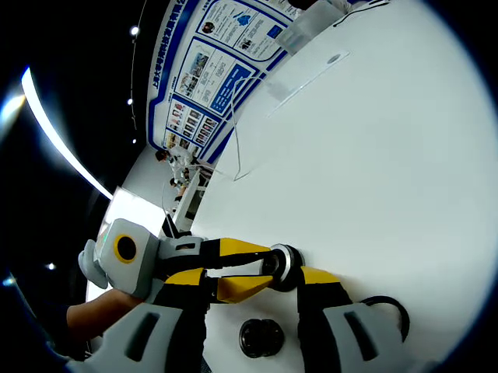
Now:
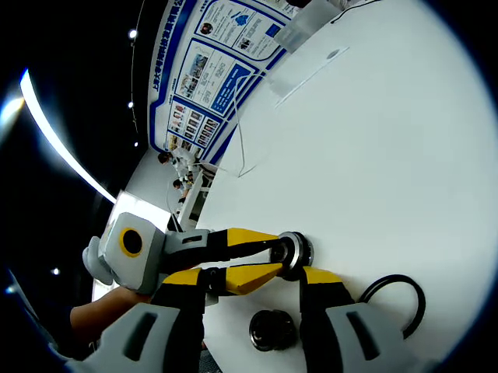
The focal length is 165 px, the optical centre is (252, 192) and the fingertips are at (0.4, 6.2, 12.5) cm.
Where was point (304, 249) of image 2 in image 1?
[295, 262]
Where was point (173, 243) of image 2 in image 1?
[166, 249]
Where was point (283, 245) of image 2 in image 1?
[275, 257]
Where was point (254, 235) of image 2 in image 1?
[246, 246]
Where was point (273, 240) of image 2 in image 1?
[265, 252]
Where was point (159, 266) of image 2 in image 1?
[153, 272]
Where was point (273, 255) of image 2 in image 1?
[264, 266]
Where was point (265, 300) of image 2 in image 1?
[255, 309]
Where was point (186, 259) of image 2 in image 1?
[179, 265]
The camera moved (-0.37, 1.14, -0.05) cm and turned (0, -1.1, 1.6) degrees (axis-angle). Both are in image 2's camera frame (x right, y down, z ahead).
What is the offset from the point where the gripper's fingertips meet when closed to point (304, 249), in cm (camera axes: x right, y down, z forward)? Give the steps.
In image 1: (295, 262)
Lens distortion: too large to triangulate
Depth ~ 12.1 cm
Right of the camera ~ 4.2 cm
Down from the camera ~ 4.6 cm
Offset = (right, down, depth) - fingertips = (4.2, 4.6, 12.1) - (0.4, 6.2, 12.5) = (3.8, -1.6, -0.4) cm
If I closed now, would that point be between the fingertips? maybe
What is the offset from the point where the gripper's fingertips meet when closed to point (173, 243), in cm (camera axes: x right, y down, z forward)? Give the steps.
In image 1: (166, 249)
Lens distortion: too large to triangulate
Depth ~ 15.8 cm
Right of the camera ~ -8.6 cm
Down from the camera ~ 5.5 cm
Offset = (right, down, depth) - fingertips = (-8.6, 5.5, 15.8) - (0.4, 6.2, 12.5) = (-9.0, -0.7, 3.3) cm
If I closed now, would that point be between the fingertips? no
